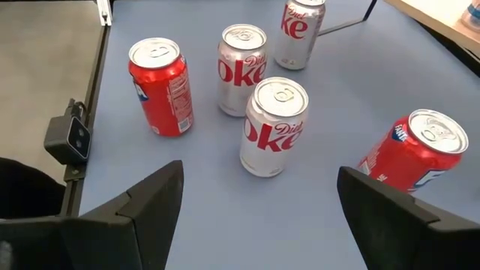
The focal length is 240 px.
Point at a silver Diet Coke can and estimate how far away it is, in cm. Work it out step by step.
Position in the image: (277, 106)
Opposite edges: (245, 118), (299, 136)
Size in pixels = sqrt((299 - 245)**2 + (136 - 118)**2) = 57 px
True size ~ 5.9 cm
Distance from the camera = focal length * true size / size in pixels = 240 * 5.9 / 57 = 24.8 cm
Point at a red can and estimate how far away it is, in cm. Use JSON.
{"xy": [157, 64], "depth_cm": 25.6}
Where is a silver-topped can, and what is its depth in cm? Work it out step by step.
Position in the image: (304, 11)
Opposite edges: (280, 28), (316, 36)
Size in pixels = sqrt((316 - 280)**2 + (36 - 28)**2) = 37 px
True size ~ 6.1 cm
Distance from the camera = focal length * true size / size in pixels = 240 * 6.1 / 37 = 39.6 cm
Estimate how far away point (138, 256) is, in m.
0.06
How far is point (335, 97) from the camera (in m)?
0.42
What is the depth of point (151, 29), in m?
0.50
